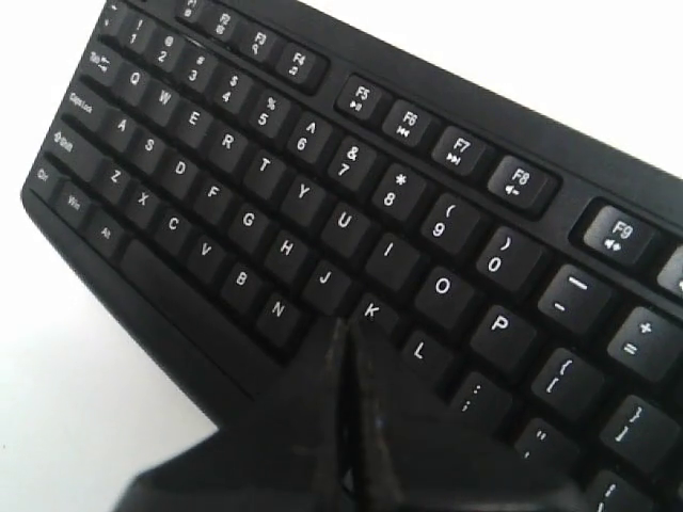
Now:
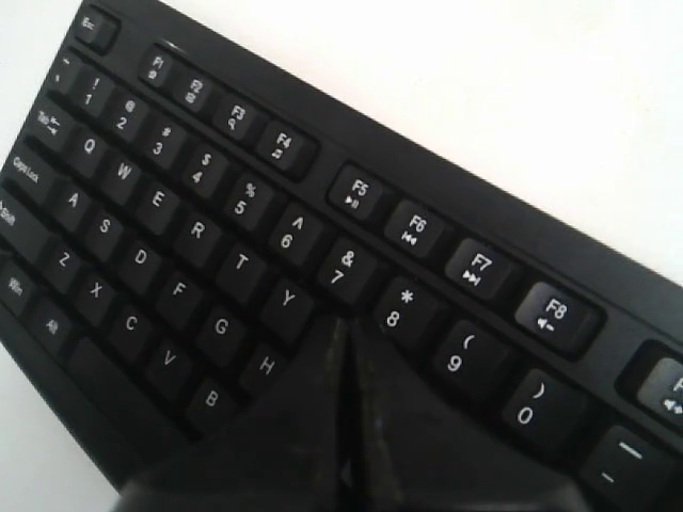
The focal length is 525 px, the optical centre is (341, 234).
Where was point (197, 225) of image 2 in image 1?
[227, 137]
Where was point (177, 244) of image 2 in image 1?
[211, 155]
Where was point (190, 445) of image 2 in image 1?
[224, 317]
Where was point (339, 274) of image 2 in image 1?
[346, 167]
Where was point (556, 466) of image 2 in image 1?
[519, 303]
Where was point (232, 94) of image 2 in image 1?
[254, 23]
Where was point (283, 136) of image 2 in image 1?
[298, 55]
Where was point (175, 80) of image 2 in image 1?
[207, 16]
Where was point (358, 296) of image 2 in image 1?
[360, 183]
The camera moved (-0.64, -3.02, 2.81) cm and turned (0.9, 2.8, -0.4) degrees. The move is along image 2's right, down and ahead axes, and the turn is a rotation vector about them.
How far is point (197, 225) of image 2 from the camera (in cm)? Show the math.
Match in image 1: (227, 137)
Lens distortion: small
With the camera's turn undone = (227, 137) rotated by (-0.9, -2.8, 0.4) degrees = (201, 144)
Parallax in y = 144 - 225 = -81 px
Pixels from centre = 144 - 234 = -90 px
Depth = (focal length × move down - pixels from centre × move ahead) / parallax = (525 × (-3.02) - (-90) × 2.81) / (-81) = (-1585.5 - (-252.9)) / (-81) = -1332.6 / (-81) = 16.5 cm
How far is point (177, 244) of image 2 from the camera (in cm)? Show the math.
Match in image 1: (211, 155)
Lens distortion: small
With the camera's turn undone = (211, 155) rotated by (-0.9, -2.8, 0.4) degrees = (184, 161)
Parallax in y = 161 - 244 = -83 px
Pixels from centre = 161 - 234 = -73 px
Depth = (focal length × move down - pixels from centre × move ahead) / parallax = (525 × (-3.02) - (-73) × 2.81) / (-83) = (-1585.5 - (-205.13)) / (-83) = -1380.37 / (-83) = 16.6 cm
